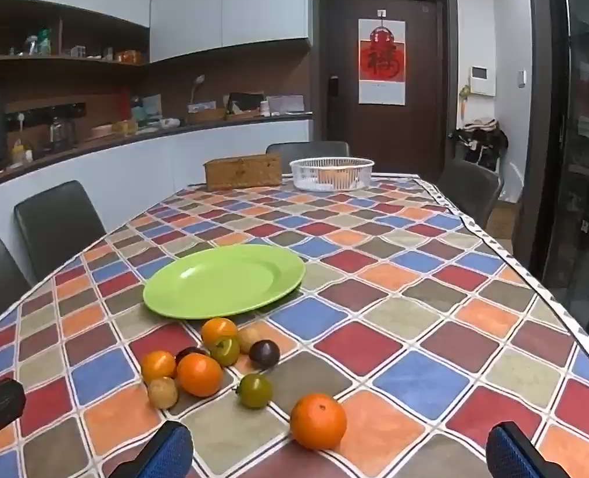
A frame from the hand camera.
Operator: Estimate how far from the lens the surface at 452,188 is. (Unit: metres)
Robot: Depth: 0.939 m.
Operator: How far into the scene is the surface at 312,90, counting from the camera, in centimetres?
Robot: 229.0 cm or so.
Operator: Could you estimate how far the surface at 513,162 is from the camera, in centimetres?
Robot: 190.2 cm or so.
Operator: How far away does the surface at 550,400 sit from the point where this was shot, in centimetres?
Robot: Roughly 23.1 cm from the viewpoint.
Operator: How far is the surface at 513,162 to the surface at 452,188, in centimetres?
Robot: Straight line: 136.0 cm.
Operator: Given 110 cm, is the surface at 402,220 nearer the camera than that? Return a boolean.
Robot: True
